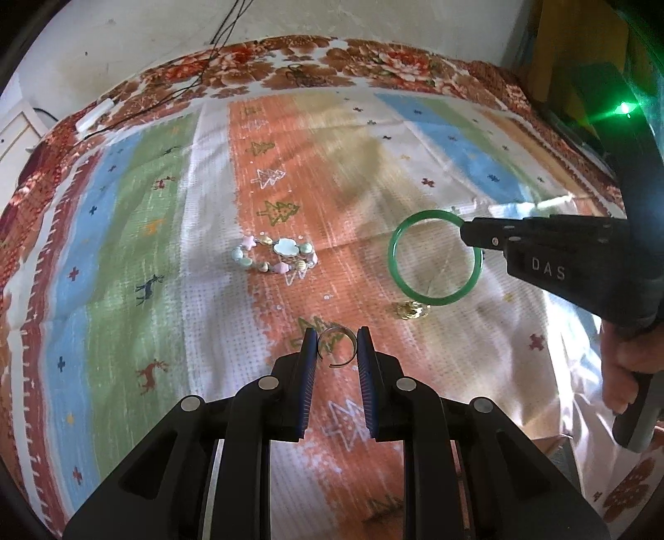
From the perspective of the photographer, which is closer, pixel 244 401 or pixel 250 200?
pixel 244 401

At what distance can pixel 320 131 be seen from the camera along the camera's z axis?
341 mm

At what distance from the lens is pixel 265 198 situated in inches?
10.12

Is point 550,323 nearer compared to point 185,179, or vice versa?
point 550,323

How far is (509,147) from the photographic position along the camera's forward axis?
0.44 meters

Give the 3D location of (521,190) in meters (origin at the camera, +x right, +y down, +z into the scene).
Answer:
(0.304, -0.139, 0.323)

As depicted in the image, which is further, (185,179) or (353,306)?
(185,179)

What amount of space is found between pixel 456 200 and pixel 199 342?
309 mm

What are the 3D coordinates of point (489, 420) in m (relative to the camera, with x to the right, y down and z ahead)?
(0.043, 0.041, 0.053)

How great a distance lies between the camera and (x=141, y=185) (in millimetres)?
256

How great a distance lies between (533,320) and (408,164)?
24.7 cm

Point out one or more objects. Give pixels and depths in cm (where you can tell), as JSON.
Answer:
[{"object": "striped cloth", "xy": [165, 249], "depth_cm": 21.0}, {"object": "white plug", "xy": [93, 114]}, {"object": "bangle", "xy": [398, 266]}, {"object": "thin silver open ring", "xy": [337, 347]}, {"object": "pastel beaded bracelet", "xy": [273, 256]}]

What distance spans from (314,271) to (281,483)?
16.8 cm

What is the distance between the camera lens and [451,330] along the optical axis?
197 mm

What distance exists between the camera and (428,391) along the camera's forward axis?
0.07 metres

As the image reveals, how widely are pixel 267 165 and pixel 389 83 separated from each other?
0.51m

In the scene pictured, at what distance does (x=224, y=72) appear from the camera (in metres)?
0.47

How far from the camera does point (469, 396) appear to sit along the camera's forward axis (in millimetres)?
166
